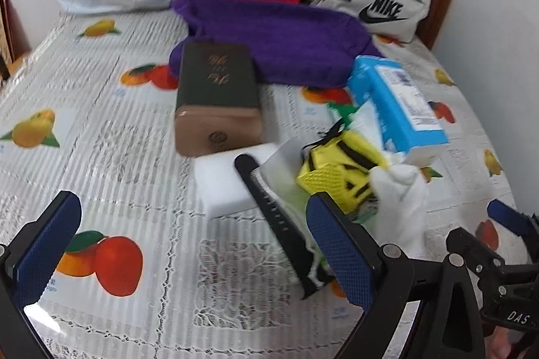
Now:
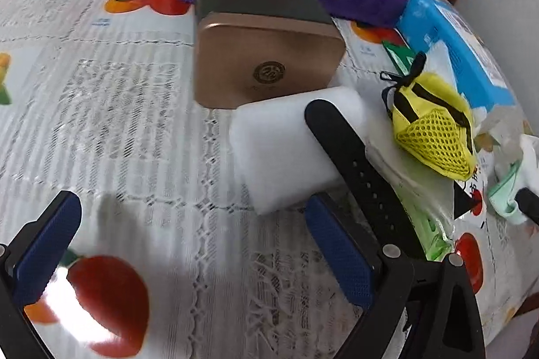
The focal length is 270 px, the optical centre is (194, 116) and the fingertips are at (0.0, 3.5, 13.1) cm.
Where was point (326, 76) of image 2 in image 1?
[255, 138]
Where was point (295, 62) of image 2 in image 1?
[233, 131]
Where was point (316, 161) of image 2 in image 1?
[239, 189]
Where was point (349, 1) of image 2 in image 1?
[300, 72]
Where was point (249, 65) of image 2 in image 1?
[205, 133]
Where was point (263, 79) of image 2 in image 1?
[214, 141]
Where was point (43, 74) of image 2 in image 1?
[81, 129]
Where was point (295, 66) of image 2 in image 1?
[234, 133]
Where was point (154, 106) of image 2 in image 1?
[152, 154]
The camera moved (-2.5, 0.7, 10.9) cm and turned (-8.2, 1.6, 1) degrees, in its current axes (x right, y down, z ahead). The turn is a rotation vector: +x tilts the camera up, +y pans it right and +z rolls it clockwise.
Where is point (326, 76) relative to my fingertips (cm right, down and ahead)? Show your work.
In image 1: (255, 138)
Lens distortion: too large to triangulate
Depth by eye ≈ 14.4 cm
Right of the camera ≈ 7.8 cm
Down from the camera ≈ -2.4 cm
From the fingertips = (right, down, depth) - fingertips = (7.8, -2.4, 14.4) - (0.0, 3.5, 13.1) = (7.8, -5.9, 1.3) cm
Between the fingers? no
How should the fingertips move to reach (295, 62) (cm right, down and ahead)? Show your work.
In image 1: (233, 131)
Lens distortion: small
With the camera's turn undone = (233, 131) rotated by (8.2, -1.6, -1) degrees = (225, 92)
Disparity in x = 225 - 295 = -70 px
Pixels from centre = 225 - 194 = 31 px
Depth = (focal length × move right - pixels from centre × move ahead) / disparity = (270 × (-2.5) - 31 × 10.9) / (-70) = (-675 - 337.9) / (-70) = -1012.9 / (-70) = 14.5 cm
Right of the camera ≈ 5.7 cm
Down from the camera ≈ -3.1 cm
From the fingertips = (right, down, depth) - fingertips = (5.7, -3.1, 14.5) - (0.0, 3.5, 13.1) = (5.7, -6.6, 1.4) cm
Between the fingers? no
